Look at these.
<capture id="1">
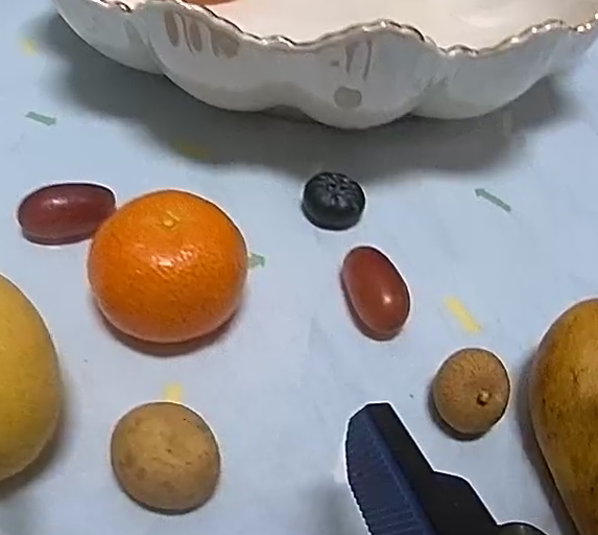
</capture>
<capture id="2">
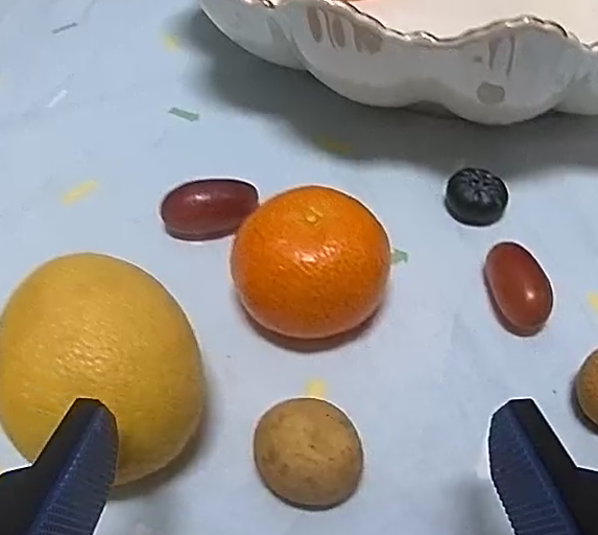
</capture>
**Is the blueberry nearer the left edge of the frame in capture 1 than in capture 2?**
yes

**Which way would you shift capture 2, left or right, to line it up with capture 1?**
left

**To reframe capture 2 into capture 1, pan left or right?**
right

